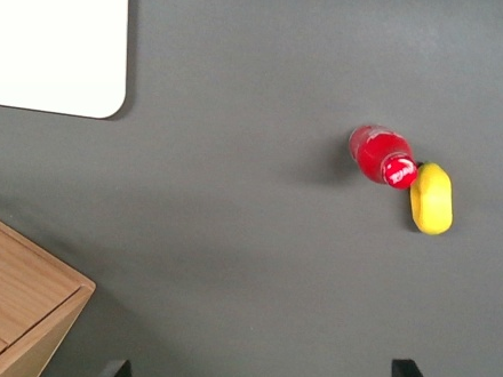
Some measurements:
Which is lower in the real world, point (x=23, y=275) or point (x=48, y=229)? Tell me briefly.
Of point (x=23, y=275) and point (x=48, y=229), point (x=48, y=229) is lower.
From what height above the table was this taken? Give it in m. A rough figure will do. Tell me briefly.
The lens's height over the table is 0.53 m.
